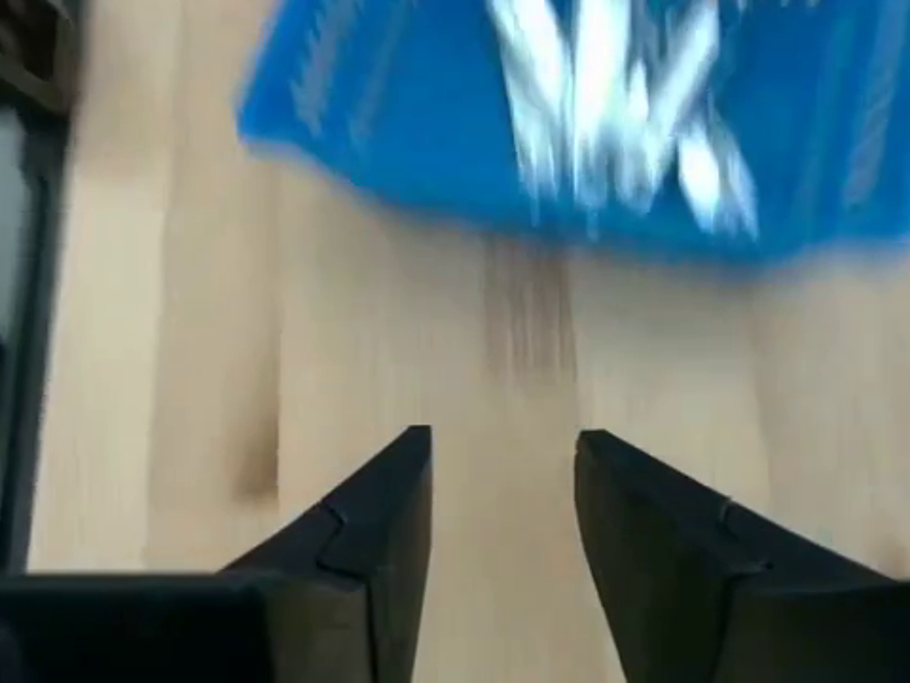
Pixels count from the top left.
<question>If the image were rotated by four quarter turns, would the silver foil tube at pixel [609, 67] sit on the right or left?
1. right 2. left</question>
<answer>1. right</answer>
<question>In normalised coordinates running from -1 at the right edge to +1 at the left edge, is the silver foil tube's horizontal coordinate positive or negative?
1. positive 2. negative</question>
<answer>2. negative</answer>
